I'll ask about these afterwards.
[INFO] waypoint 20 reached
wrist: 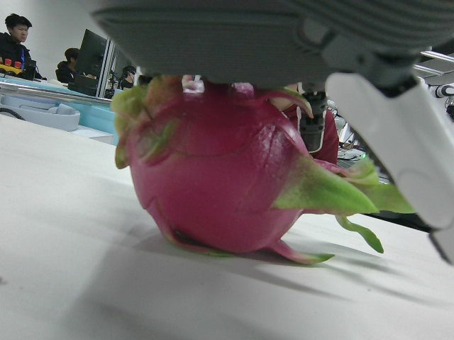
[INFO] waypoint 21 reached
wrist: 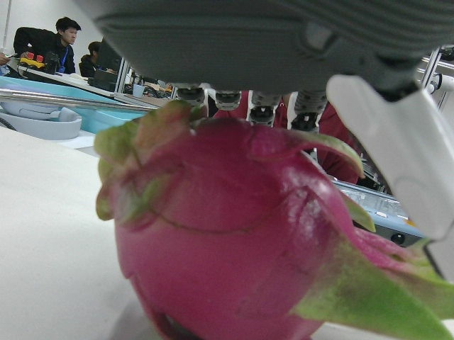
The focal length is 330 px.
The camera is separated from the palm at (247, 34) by 3.0 inches.
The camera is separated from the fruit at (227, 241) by 4.1 inches.
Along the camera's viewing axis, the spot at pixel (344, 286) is 3.9 inches out.
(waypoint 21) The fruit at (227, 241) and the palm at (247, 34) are 2.4 inches apart.
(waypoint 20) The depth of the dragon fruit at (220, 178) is 6.2 inches.
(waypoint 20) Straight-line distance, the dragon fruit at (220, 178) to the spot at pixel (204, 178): 0.3 inches.
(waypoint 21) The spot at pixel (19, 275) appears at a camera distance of 6.6 inches.
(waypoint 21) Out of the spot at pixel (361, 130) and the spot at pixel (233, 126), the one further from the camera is the spot at pixel (233, 126).
